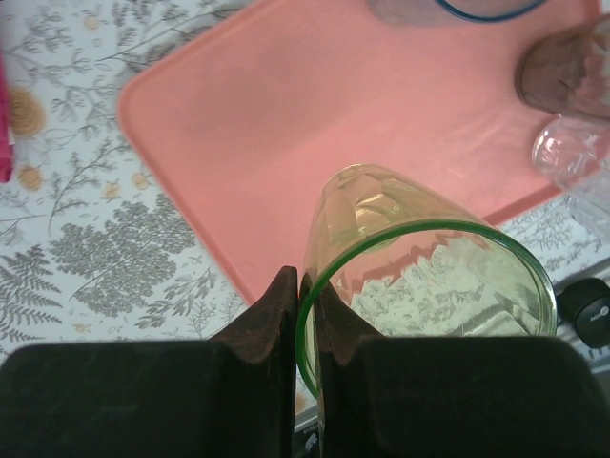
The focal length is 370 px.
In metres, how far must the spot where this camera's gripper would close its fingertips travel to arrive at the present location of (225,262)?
0.23

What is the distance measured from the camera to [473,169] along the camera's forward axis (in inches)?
13.62

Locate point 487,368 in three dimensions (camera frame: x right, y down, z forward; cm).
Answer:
(1.6, 1.2, 3.2)

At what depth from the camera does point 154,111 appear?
12.03 inches

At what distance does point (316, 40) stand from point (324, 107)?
51mm

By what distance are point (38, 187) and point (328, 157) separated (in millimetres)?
258

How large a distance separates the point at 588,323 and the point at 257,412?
0.47m

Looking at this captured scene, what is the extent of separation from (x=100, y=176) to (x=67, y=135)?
0.135ft

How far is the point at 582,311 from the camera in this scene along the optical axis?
39.2 centimetres

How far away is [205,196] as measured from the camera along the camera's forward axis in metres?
0.34

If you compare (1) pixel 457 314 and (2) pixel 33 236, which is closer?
(1) pixel 457 314

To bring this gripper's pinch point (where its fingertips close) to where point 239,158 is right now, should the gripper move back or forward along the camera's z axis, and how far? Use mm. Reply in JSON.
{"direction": "forward", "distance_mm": 177}

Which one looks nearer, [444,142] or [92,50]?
[92,50]

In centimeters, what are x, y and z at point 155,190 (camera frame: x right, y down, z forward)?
(-13.1, -3.6, 33.6)

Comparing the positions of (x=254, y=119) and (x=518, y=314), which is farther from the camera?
(x=254, y=119)

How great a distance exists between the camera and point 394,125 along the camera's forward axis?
32.5cm

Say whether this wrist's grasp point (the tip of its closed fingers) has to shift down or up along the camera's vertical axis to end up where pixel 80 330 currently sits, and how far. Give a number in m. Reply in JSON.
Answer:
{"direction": "down", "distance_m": 0.088}

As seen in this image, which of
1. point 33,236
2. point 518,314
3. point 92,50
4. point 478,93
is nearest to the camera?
point 518,314

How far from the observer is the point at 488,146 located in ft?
1.11

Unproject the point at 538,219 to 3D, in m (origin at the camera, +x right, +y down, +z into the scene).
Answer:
(0.241, -0.010, 0.376)

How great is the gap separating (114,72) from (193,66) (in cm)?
6.3

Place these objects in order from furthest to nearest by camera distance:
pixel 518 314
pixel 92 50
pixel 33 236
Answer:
pixel 33 236 > pixel 92 50 > pixel 518 314

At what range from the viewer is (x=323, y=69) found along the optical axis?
302 mm

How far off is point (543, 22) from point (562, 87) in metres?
0.08

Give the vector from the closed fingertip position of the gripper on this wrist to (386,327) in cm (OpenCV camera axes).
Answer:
(3.6, 2.4, 1.2)

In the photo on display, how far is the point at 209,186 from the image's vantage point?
1.097 ft

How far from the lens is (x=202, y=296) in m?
0.38
